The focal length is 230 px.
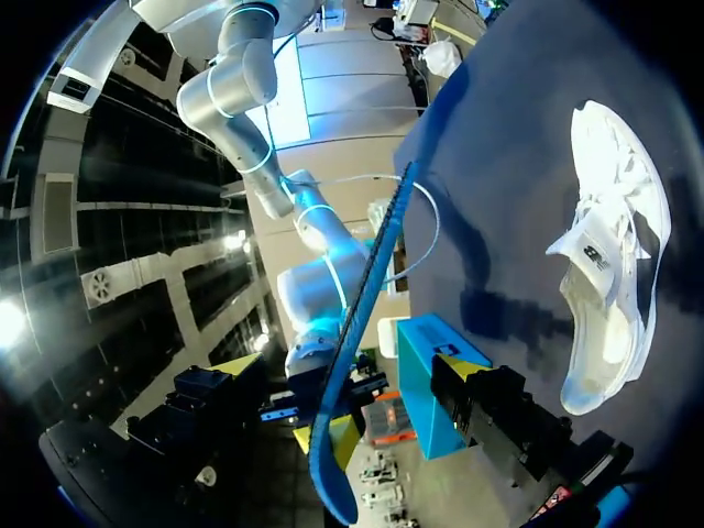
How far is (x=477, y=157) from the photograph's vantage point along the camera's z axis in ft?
1.22

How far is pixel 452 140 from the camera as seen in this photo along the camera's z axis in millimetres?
448

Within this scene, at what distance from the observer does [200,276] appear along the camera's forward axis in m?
5.49

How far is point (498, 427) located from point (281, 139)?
2.12m

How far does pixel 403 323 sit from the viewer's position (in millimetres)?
726

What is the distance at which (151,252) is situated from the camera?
377.5 centimetres

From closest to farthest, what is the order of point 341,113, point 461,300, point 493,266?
1. point 493,266
2. point 461,300
3. point 341,113

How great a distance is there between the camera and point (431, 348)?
1.756 ft

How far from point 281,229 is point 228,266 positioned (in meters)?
5.60

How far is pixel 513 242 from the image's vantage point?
1.069ft

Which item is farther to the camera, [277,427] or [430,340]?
[277,427]

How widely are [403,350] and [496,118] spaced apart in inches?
29.36

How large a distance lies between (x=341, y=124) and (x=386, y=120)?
17.30 inches

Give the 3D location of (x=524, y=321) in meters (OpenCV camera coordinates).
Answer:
(0.298, 0.089, 0.309)

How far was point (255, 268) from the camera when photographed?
7.21 metres

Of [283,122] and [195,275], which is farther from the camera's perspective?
[195,275]

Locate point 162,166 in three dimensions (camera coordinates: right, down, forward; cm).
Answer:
(-449.4, -247.1, 379.6)
